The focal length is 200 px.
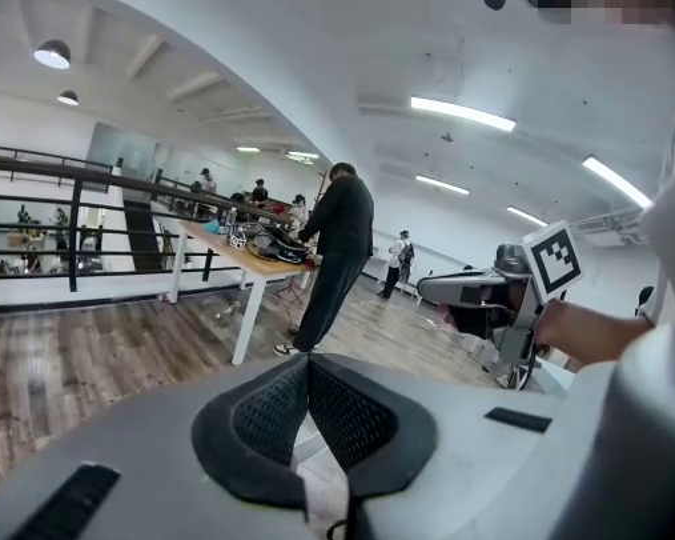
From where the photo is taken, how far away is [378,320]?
3.196 m

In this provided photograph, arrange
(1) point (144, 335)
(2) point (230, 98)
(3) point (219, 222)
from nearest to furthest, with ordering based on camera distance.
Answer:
1. (1) point (144, 335)
2. (3) point (219, 222)
3. (2) point (230, 98)

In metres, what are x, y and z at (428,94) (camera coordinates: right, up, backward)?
(1.459, 2.568, -2.318)

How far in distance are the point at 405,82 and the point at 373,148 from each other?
2.594 metres

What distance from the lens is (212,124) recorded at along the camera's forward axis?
4.899 meters

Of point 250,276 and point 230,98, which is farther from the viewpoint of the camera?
point 230,98

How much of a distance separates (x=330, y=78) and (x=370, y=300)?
13.187ft

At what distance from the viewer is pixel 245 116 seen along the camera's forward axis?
4.543 meters

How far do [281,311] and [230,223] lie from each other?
1254 millimetres

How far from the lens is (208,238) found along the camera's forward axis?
1229mm

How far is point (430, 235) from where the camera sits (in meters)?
5.710

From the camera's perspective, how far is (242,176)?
240.68 inches

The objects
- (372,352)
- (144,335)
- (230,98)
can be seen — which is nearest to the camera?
(144,335)

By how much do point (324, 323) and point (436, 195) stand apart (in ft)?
18.381

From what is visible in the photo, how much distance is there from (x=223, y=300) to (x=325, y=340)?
1156mm

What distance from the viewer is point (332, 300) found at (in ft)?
4.964

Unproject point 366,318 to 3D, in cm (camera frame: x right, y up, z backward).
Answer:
(45.7, -73.9, -310.7)

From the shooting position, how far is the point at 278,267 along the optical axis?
1.240 metres

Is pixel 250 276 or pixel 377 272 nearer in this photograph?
pixel 250 276

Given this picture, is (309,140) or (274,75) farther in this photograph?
(309,140)

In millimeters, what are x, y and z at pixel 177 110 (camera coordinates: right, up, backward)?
(-4554, 4725, -3719)

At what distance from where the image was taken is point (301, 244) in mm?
1582

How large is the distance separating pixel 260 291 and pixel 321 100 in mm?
3088
